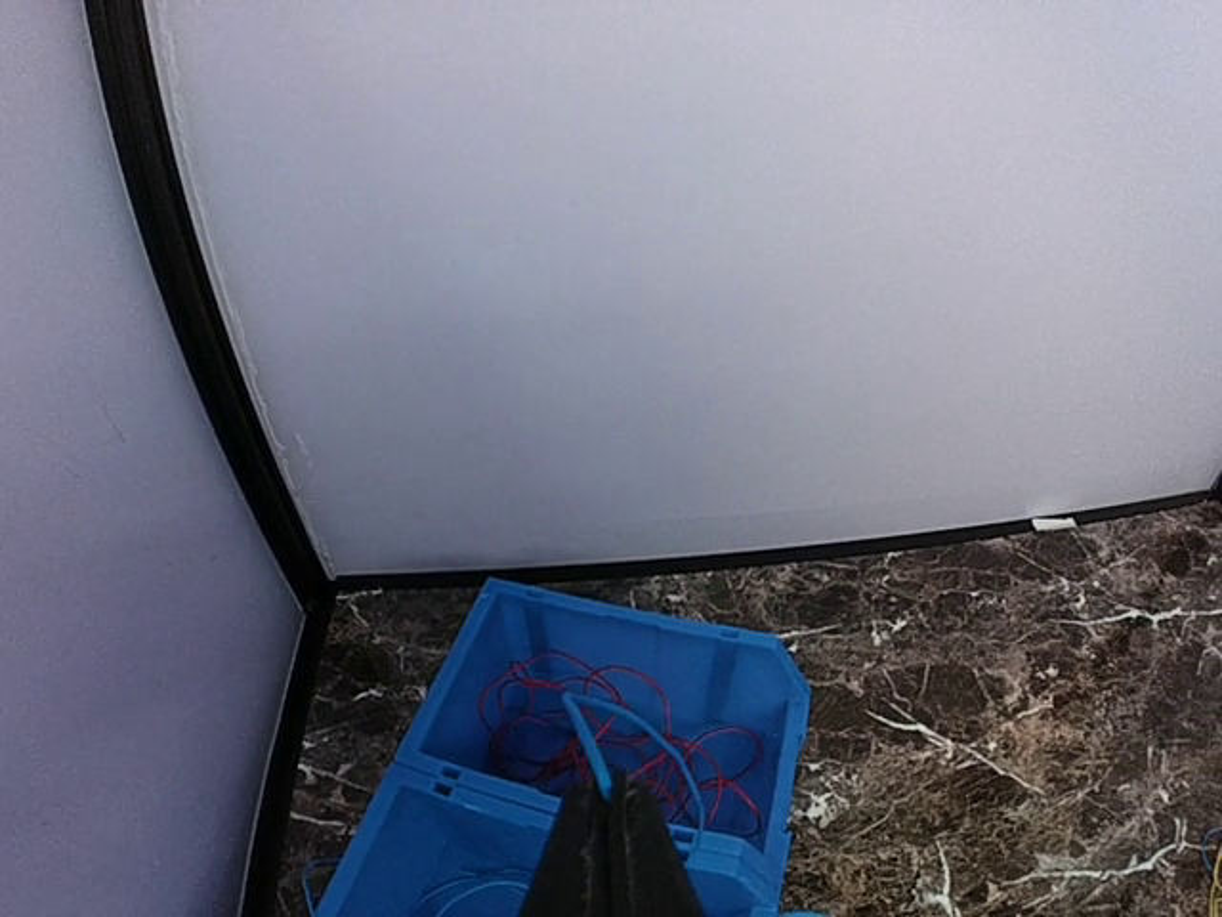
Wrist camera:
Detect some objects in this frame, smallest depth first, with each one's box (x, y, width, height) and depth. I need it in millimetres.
1. blue plastic box: [317, 766, 458, 151]; 361 mm
2. blue plastic box: [397, 581, 413, 326]; 435 mm
3. red cable: [477, 651, 287, 186]; 486 mm

